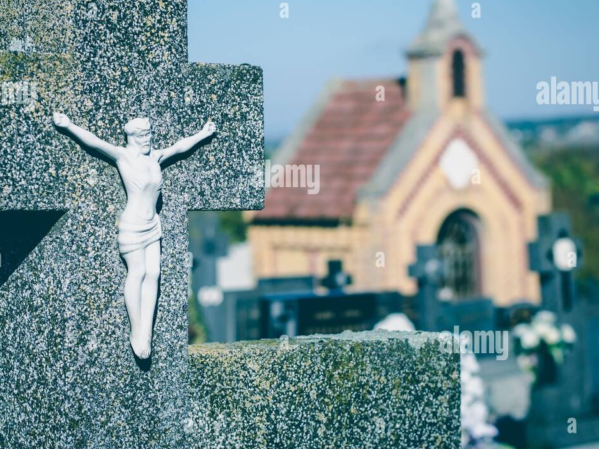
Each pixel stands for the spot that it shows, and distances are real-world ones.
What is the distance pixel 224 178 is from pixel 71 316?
67 centimetres

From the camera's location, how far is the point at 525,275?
71.3 feet

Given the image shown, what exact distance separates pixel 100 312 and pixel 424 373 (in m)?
1.17

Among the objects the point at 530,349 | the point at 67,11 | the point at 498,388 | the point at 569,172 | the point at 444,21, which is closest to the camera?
the point at 67,11

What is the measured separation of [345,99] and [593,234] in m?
8.53

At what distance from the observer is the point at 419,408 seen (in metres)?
3.76

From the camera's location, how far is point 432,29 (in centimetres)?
2004

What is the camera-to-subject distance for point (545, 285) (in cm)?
1143

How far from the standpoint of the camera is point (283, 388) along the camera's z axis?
354 cm

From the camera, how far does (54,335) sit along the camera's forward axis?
318 centimetres

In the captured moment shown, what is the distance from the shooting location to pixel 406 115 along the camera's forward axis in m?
20.2

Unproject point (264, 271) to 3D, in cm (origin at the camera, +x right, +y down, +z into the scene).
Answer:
(-65, 87, 2098)

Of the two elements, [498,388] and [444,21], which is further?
[444,21]

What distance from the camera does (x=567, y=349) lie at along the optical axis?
11.0 m

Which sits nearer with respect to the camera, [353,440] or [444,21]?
[353,440]

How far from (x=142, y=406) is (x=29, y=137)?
84 cm

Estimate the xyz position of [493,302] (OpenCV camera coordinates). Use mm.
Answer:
(2635, 1061, 15319)

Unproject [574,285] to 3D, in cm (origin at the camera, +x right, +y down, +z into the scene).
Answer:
(278, 61, 1141)

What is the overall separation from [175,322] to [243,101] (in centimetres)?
76

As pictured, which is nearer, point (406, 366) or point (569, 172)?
point (406, 366)

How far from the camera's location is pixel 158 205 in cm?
334

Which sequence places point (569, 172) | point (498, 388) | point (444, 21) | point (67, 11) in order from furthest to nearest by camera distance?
point (569, 172) → point (444, 21) → point (498, 388) → point (67, 11)

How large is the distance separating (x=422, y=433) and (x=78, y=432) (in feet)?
3.90
